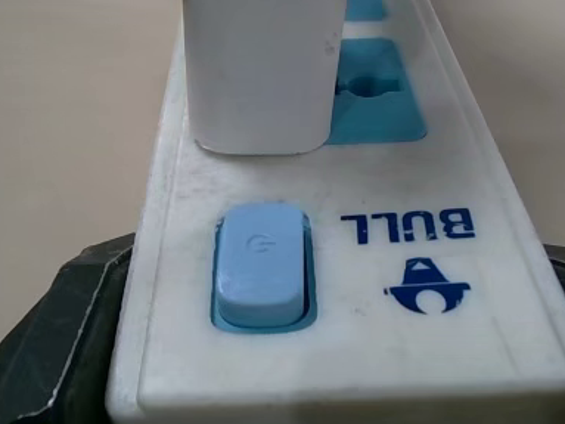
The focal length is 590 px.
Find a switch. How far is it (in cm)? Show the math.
Position in the image: (260, 285)
Edge pixels: (216, 265), (304, 265)
Size in pixels = 304 − 216 = 88 px
Real size ≈ 1.1 cm
Distance = focal length × real size / size in pixels = 590 × 1.1 / 88 = 7.4 cm
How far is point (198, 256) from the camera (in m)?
0.075
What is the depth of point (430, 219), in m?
0.079
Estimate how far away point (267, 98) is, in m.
0.084
